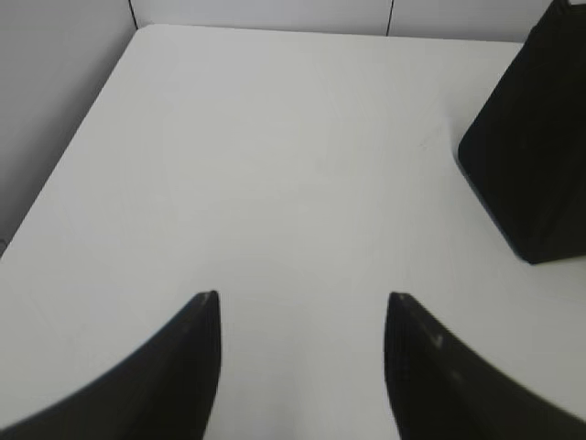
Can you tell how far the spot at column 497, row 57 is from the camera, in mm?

645 mm

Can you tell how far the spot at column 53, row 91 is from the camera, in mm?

478 mm

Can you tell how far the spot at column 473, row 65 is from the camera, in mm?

628 mm

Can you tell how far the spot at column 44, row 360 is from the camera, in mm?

321 mm

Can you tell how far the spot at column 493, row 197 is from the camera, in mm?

418 mm

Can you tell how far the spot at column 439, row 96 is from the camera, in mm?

577 mm

